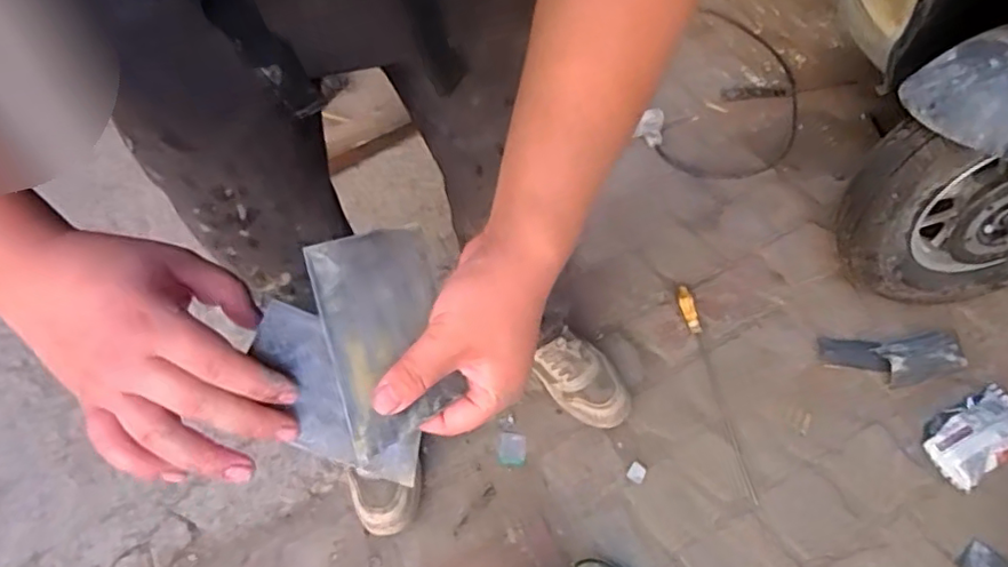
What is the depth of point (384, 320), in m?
0.397
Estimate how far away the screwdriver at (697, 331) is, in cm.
109.9
